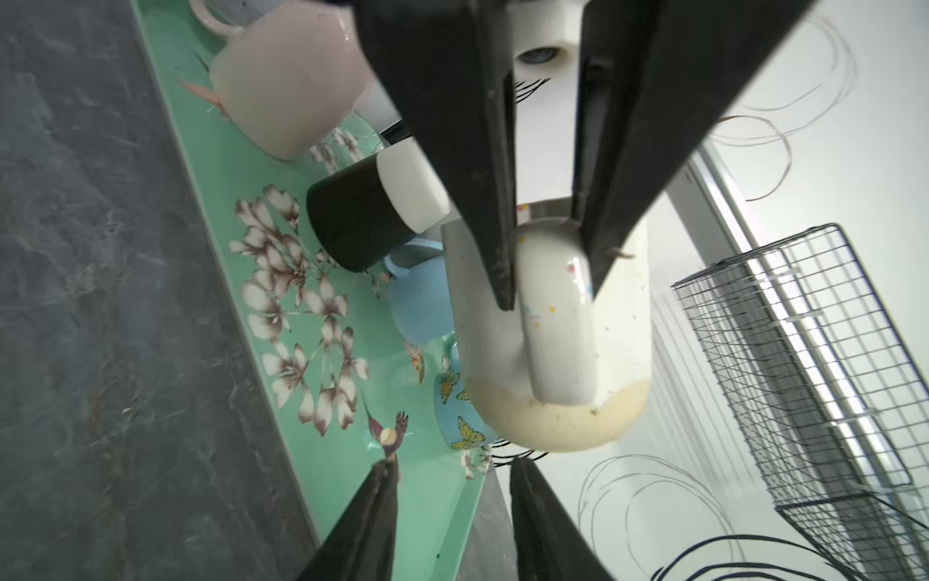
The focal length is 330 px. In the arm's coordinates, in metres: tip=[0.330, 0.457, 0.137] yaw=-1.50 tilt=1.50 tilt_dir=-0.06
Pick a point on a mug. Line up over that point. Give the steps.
Mug: at (288, 71)
Spot straight below the gripper: (170, 559)
Gap right in the image ≈ -0.122 m (as if seen from straight overhead; perspective puts the point's pixel right of the landing spot)
Gap up in the image ≈ 0.214 m
Image right, in the arm's axes = (cos(yaw), sin(yaw)) = (cos(-1.50), sin(-1.50)) = (0.071, -0.997)
Image up, in the arm's axes = (-sin(yaw), cos(yaw)) = (0.997, 0.071)
Move = gap right * image right + gap up * image up = -0.122 * (0.071, -0.997) + 0.214 * (0.997, 0.071) = (0.205, 0.137) m
Goal = tip + move = (0.330, 0.457) + (0.205, 0.137) = (0.535, 0.594) m
Distance to move = sqrt(0.205^2 + 0.137^2) = 0.247 m
Already lined up (within 0.02 m)? 0.247 >= 0.02, so no
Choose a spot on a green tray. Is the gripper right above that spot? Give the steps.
Green tray: at (230, 170)
Spot straight below the gripper: (170, 559)
Gap right in the image ≈ -0.096 m (as if seen from straight overhead; perspective puts the point's pixel right of the landing spot)
Gap up in the image ≈ 0.174 m
Image right, in the arm's axes = (cos(yaw), sin(yaw)) = (cos(-1.50), sin(-1.50)) = (0.071, -0.997)
Image up, in the arm's axes = (-sin(yaw), cos(yaw)) = (0.997, 0.071)
Move = gap right * image right + gap up * image up = -0.096 * (0.071, -0.997) + 0.174 * (0.997, 0.071) = (0.167, 0.108) m
Goal = tip + move = (0.330, 0.457) + (0.167, 0.108) = (0.497, 0.565) m
Distance to move = sqrt(0.167^2 + 0.108^2) = 0.199 m
Lined up (within 0.02 m)? 0.199 >= 0.02, so no
